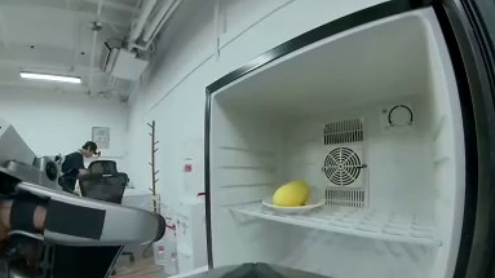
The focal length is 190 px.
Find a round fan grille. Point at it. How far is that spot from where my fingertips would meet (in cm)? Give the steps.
Where the fingertips would meet: at (243, 259), depth ~ 10.7 cm
Round fan grille: at (343, 167), depth ~ 39.7 cm
Forward = object depth - fingertip depth = 39.7 - 10.7 = 29.0 cm
Right of the fingertips ~ 19.4 cm
Down from the fingertips ~ -5.4 cm
Total distance = sqrt(forward**2 + right**2 + down**2) = sqrt(29.0**2 + 19.4**2 + (-5.4)**2) = 35.3 cm
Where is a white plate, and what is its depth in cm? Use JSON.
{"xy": [294, 206], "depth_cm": 33.9}
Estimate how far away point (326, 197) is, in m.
0.429
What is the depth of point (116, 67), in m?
2.662
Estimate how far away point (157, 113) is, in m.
2.626
